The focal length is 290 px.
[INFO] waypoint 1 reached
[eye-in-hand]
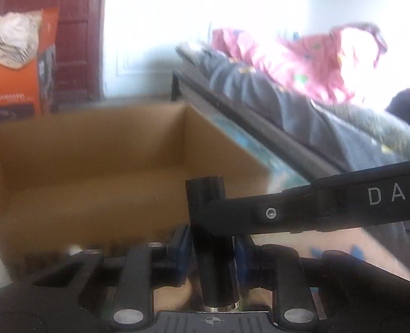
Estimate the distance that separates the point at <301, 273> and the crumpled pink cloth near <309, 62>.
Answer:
They're about 968 mm apart.
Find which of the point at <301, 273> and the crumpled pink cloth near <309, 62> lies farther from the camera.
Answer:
The crumpled pink cloth near <309, 62> is more distant.
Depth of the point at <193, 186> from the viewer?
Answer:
Estimated at 143 mm.
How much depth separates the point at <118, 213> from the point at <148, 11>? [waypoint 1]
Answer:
It's 1586 mm farther away.
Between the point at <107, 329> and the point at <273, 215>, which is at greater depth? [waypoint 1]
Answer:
It's the point at <273, 215>.
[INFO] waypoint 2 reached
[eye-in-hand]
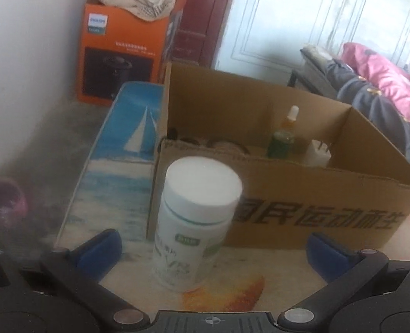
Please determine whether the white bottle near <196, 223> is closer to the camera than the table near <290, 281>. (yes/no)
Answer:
yes
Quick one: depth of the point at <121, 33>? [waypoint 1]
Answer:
The depth is 1825 mm.
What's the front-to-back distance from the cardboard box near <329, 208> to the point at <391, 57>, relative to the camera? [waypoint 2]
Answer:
Around 1719 mm deeper.
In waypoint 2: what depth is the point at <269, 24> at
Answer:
Estimated at 1868 mm.
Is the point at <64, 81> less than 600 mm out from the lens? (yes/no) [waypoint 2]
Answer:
no
